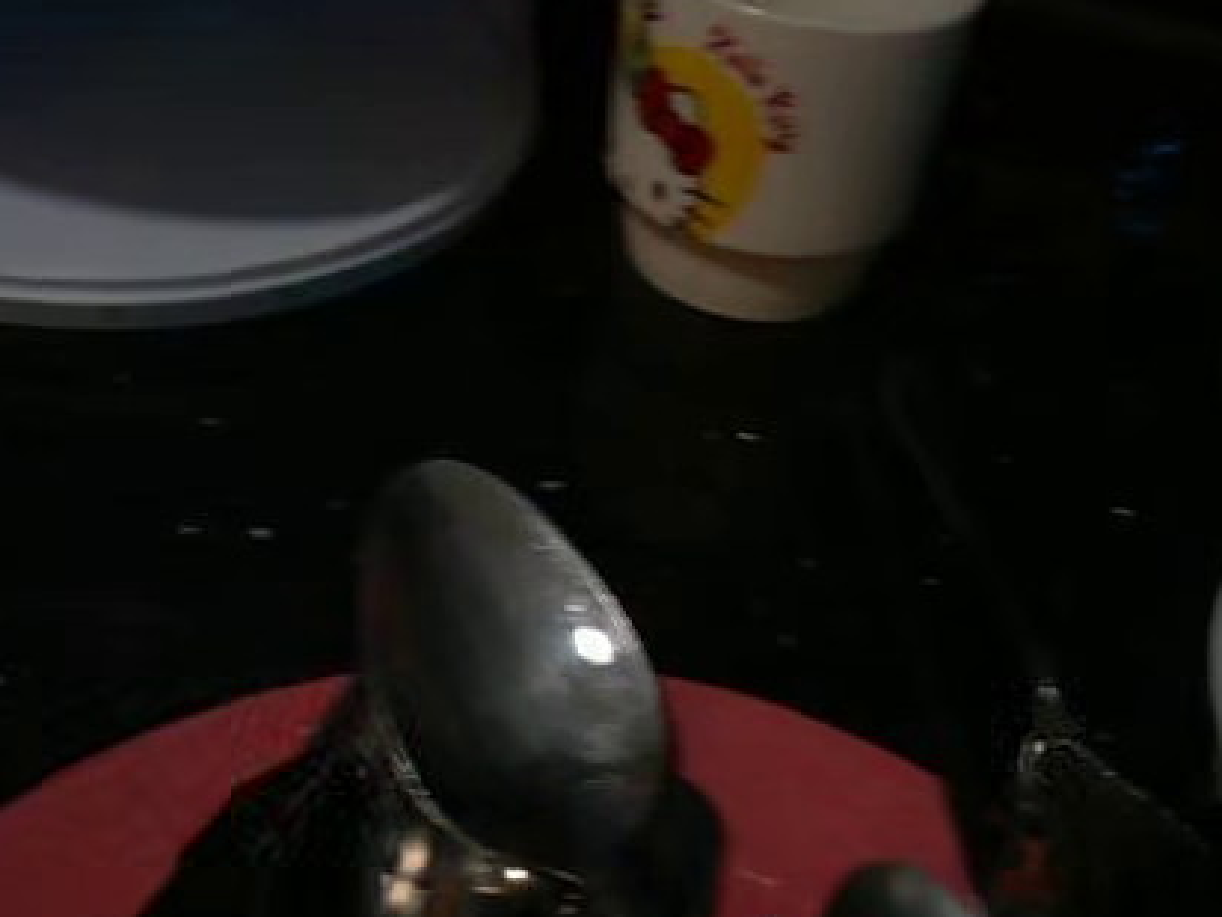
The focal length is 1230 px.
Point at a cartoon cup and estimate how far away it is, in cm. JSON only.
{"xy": [784, 63], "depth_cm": 28.1}
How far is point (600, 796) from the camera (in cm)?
13.0
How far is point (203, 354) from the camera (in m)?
0.301
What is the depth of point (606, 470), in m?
0.287
